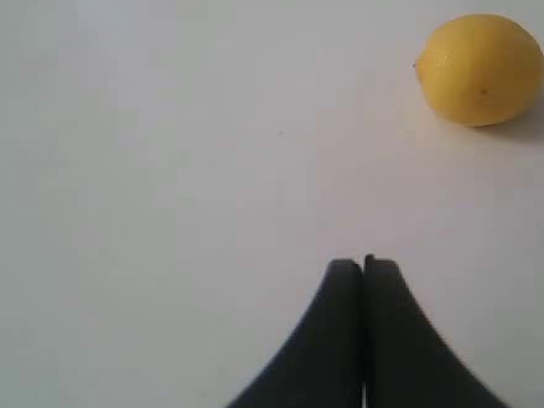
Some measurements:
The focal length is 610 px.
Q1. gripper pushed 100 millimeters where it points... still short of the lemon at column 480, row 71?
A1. Yes

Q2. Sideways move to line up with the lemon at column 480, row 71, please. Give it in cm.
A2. right 5.7

